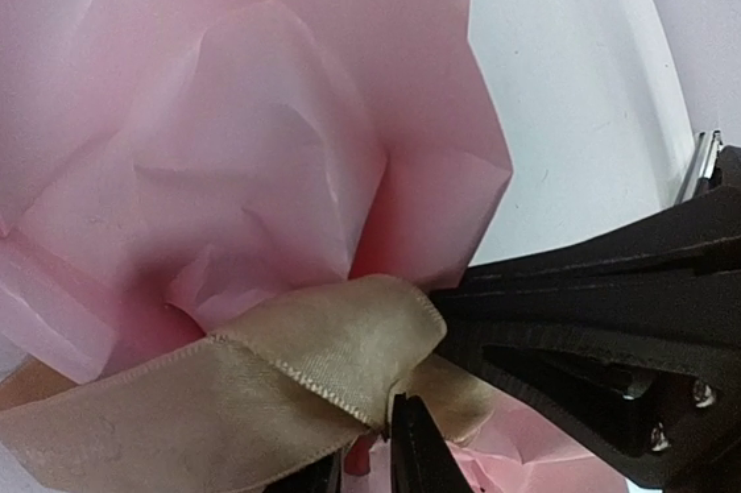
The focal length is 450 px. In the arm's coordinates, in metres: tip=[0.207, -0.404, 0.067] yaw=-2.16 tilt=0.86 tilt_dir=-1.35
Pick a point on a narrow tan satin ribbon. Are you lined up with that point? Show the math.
Narrow tan satin ribbon: pixel (234, 410)
Going straight down, the gripper lands at: (259, 354)
Gap right in the picture ≈ -0.038 m
Gap up in the picture ≈ 0.012 m, ignoring height (the point only appears below the landing spot because of the viewpoint)
Picture right, in the arm's axes = (cos(yaw), sin(yaw)) = (cos(-2.16), sin(-2.16)) = (-0.556, -0.831)
Picture up, in the arm's axes = (-sin(yaw), cos(yaw)) = (0.831, -0.556)
Move = gap right × picture right + gap up × picture up = -0.038 × (-0.556, -0.831) + 0.012 × (0.831, -0.556) = (0.031, 0.025) m
Target = tip + move = (0.207, -0.404) + (0.031, 0.025) = (0.238, -0.379) m
Distance to move = √(0.031² + 0.025²) = 0.040 m
Lined up (within 0.02 m)? 0.040 ≥ 0.02, so no
